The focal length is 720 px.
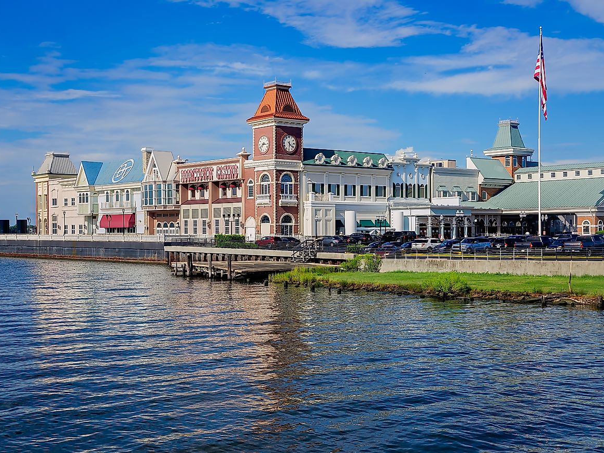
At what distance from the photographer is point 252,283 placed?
202 feet

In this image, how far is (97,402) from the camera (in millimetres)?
22360

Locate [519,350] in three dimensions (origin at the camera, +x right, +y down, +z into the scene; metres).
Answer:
(8.74, 4.98, 29.30)

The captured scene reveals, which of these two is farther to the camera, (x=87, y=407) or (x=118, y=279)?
(x=118, y=279)

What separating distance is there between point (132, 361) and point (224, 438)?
403 inches

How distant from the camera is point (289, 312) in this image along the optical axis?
41.6 m

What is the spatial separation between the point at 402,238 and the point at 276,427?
60.5 m

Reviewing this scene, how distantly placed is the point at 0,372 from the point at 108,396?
18.9 ft

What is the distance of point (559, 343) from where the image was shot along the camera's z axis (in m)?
30.1

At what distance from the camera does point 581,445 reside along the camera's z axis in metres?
18.6

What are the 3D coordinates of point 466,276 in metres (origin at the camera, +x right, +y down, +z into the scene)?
(11.39, 3.46, 50.24)

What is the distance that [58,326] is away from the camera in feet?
122

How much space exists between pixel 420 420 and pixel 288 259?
49391mm

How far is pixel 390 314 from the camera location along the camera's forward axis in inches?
1545

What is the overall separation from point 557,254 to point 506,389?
3016cm

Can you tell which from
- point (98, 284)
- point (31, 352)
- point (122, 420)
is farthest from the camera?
point (98, 284)

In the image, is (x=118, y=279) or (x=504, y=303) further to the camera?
(x=118, y=279)

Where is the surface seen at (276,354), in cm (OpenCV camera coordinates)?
(-106, 522, 2955)

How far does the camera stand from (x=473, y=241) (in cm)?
6810

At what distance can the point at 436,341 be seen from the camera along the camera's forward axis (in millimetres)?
31294

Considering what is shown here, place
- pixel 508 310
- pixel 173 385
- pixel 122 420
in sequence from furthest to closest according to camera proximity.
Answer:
1. pixel 508 310
2. pixel 173 385
3. pixel 122 420

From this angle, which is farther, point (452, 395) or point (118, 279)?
point (118, 279)

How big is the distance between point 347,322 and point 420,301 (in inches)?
335
